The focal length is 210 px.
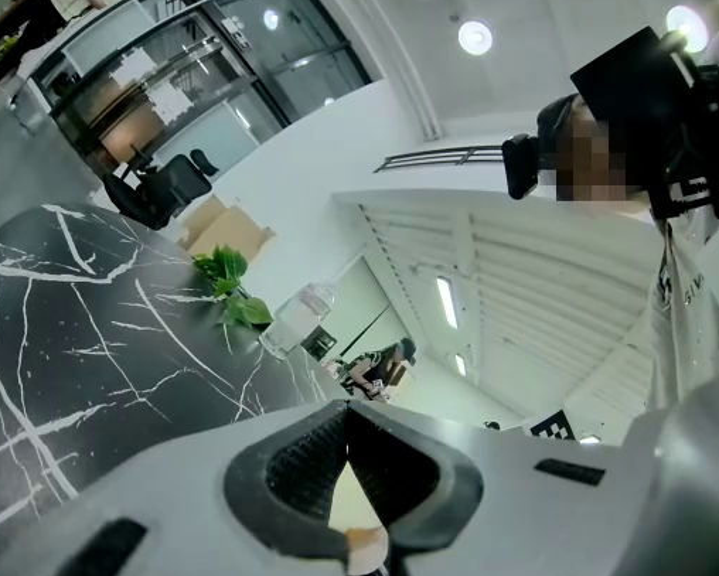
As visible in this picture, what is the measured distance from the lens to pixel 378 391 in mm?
1714

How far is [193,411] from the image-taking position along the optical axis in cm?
12.4

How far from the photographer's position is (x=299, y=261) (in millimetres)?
3345

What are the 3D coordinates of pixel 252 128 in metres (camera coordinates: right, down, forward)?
(-1.516, -2.369, 2.508)

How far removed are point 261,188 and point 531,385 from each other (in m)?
5.566

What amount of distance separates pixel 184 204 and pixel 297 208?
183.1 cm

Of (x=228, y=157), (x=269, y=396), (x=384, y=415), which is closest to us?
(x=384, y=415)

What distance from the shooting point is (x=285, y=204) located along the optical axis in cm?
293.1

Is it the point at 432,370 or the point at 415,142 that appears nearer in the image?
the point at 415,142

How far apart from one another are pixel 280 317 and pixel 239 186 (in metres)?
2.922

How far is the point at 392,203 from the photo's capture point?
98.32 inches

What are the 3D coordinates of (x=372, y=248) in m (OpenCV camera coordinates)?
(0.260, -0.762, 4.068)

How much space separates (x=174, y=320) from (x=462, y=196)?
2066 mm

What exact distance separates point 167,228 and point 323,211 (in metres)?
2.222

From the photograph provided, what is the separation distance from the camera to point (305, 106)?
2.798m

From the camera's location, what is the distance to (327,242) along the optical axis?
3525 millimetres

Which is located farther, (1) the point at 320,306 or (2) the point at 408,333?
(2) the point at 408,333

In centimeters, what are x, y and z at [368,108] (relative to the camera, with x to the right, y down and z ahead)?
(19.9, -308.2, 307.6)

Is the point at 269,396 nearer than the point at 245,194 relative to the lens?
Yes

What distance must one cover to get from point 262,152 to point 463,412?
21.709ft

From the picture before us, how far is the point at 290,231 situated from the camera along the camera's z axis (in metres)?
3.117

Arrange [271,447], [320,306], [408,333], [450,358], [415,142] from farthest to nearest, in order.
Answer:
[408,333]
[450,358]
[415,142]
[320,306]
[271,447]

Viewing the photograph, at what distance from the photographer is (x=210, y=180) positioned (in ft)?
7.755
